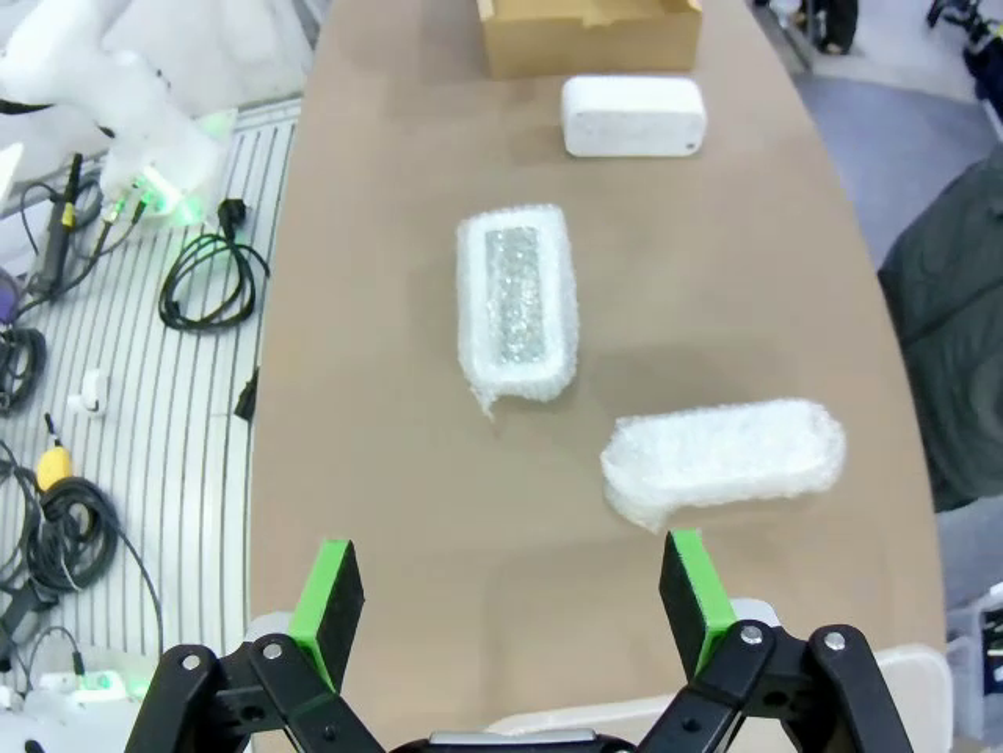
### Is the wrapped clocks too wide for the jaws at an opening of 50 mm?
Yep

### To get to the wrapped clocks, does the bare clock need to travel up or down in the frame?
down

